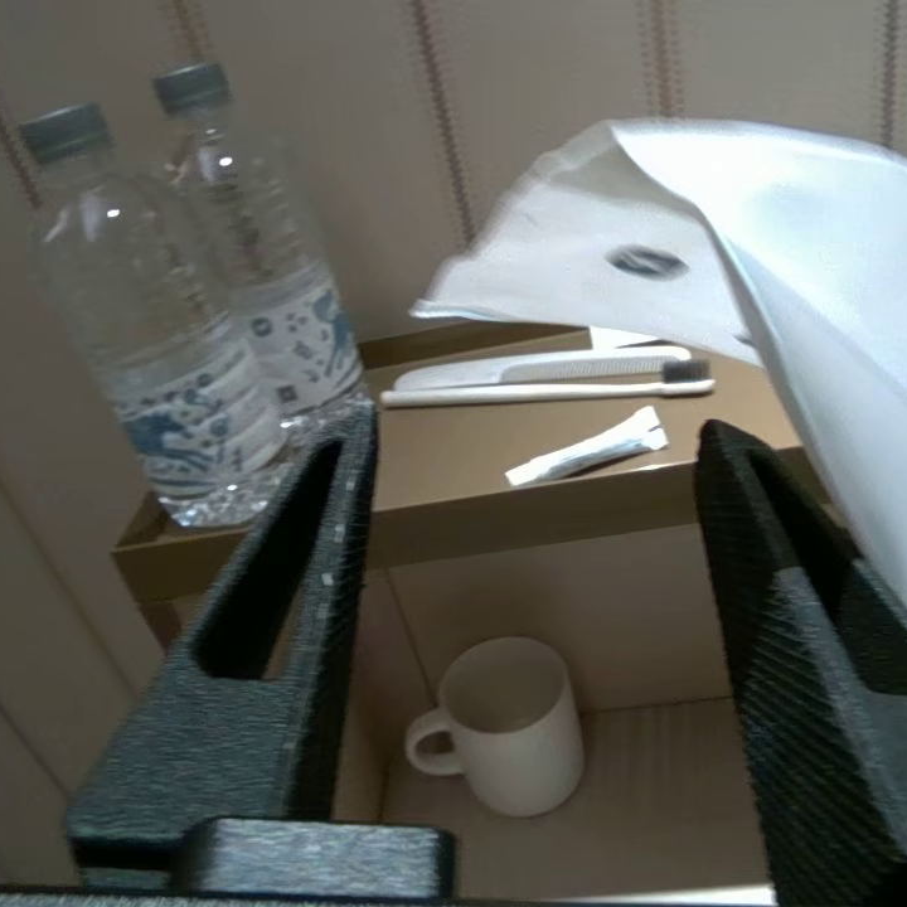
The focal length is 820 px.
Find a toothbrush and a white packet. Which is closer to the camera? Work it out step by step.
Toothbrush: at (685, 376), depth: about 39.3 cm
White packet: at (635, 436), depth: about 35.4 cm
Compare the depths: 35.4 < 39.3
Closer to the camera: white packet
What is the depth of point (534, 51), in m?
0.439
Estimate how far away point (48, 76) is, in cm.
44.5
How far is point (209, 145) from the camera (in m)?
0.374
